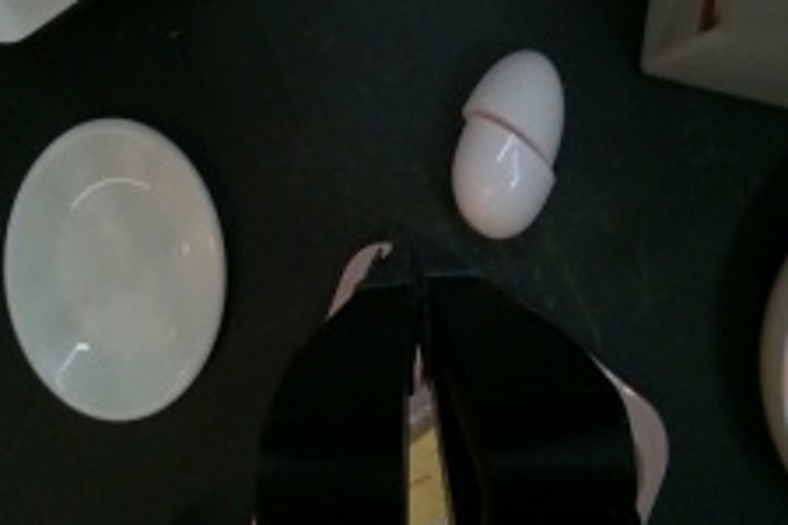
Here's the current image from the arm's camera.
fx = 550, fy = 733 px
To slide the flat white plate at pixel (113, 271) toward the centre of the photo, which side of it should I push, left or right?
Left
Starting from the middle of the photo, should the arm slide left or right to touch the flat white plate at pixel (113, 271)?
Left
